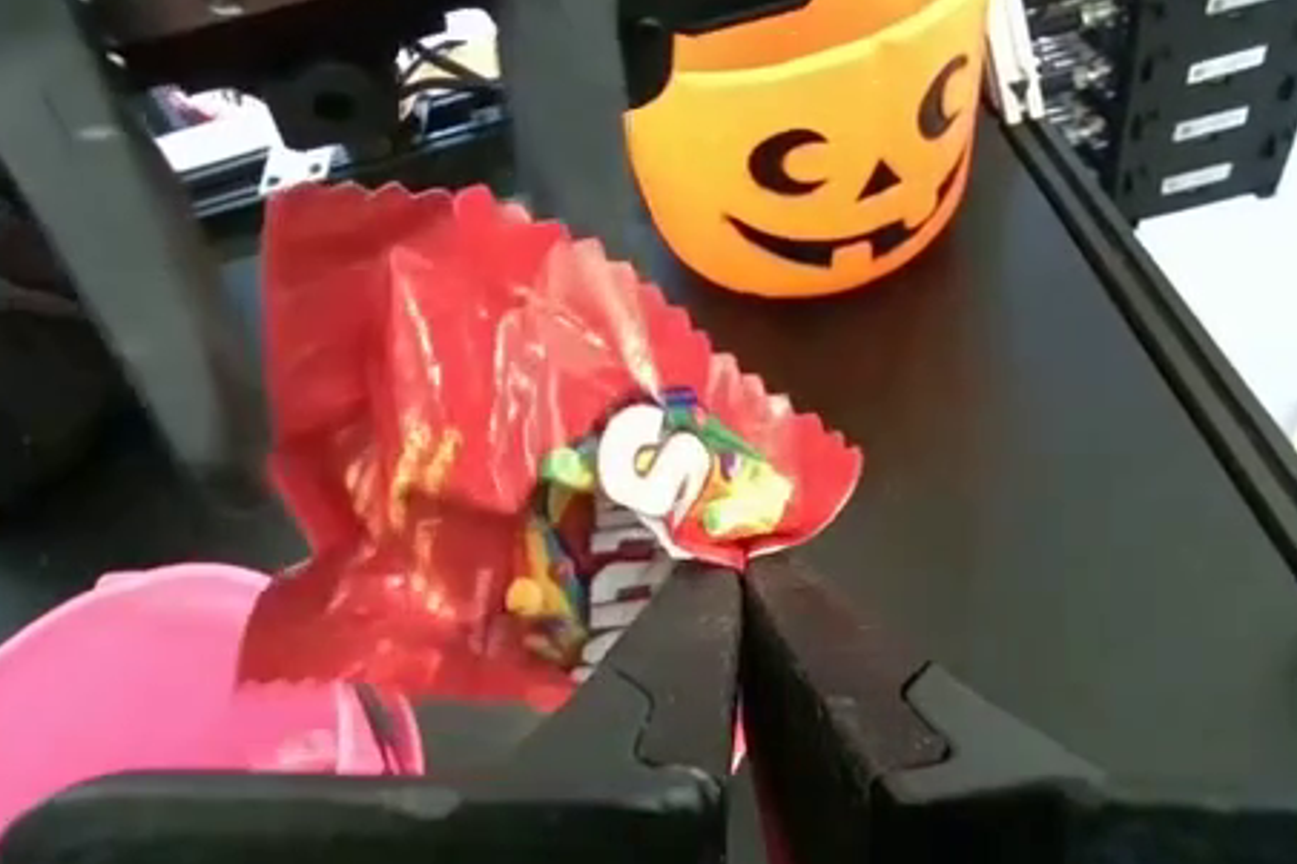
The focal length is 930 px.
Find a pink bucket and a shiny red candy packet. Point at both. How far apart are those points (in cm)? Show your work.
Pink bucket: at (104, 696), depth ≈ 28.2 cm
Shiny red candy packet: at (532, 449), depth ≈ 10.5 cm
Difference across the image ≈ 16.7 cm
Depth difference = 28.2 − 10.5 = 17.7 cm
Distance = √(difference across the image² + depth difference²) = √(16.7² + 17.7²) = 24.3 cm
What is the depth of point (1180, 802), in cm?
3.4
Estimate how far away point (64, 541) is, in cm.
46.6
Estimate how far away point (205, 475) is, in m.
0.09
